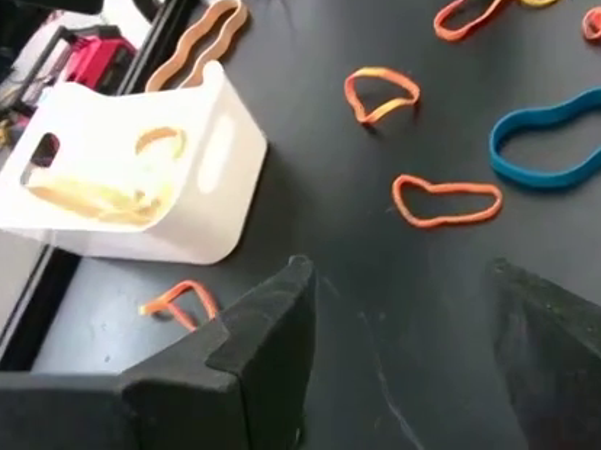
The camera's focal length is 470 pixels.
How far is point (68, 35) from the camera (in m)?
1.577
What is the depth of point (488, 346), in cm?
26.4
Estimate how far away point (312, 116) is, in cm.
39.9
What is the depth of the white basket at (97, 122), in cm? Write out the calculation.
True span ≈ 21.0 cm
Edge pixels: (15, 149), (261, 166)
Span in the image = √((261 − 15)² + (166 − 149)²) = 247 px
Depth = focal length × true span / span in the image = 470 × 21.0 / 247 = 40.0 cm
